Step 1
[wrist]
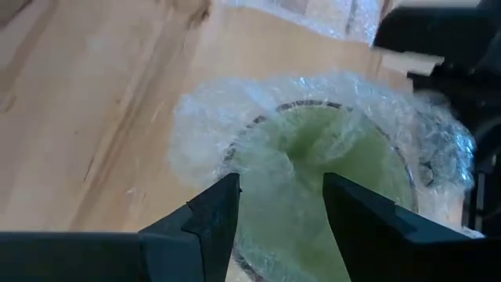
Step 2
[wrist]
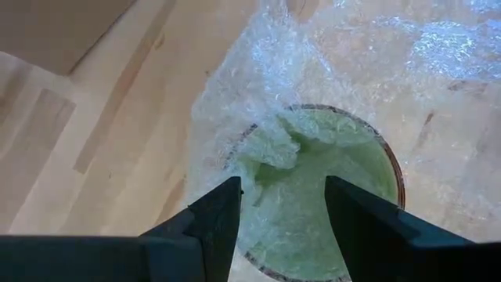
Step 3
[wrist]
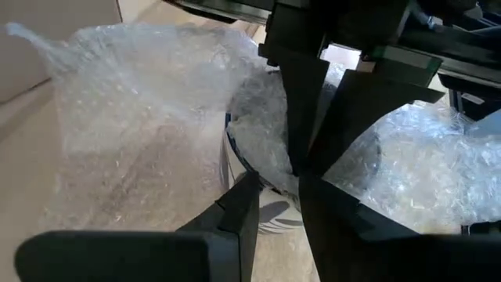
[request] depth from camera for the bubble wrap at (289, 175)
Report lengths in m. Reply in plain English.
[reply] 0.121 m from the camera.
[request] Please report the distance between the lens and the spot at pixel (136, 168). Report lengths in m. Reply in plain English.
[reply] It's 0.213 m away.
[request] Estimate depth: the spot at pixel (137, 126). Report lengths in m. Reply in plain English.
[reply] About 0.234 m.
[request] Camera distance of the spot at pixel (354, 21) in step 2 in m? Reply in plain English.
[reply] About 0.227 m.
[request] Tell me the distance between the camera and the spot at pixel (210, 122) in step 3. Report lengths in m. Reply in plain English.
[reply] Depth: 0.254 m.
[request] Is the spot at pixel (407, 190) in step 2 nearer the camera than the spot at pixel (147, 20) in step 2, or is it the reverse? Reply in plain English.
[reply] The closer one is the spot at pixel (407, 190) in step 2.
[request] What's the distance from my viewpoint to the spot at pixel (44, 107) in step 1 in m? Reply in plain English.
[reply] Somewhere near 0.196 m.
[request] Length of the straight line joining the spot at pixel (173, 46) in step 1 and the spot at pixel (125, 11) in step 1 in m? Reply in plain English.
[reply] That's roughly 0.054 m.
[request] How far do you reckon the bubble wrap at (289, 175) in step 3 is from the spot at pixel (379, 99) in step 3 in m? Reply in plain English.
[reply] They're about 0.053 m apart.
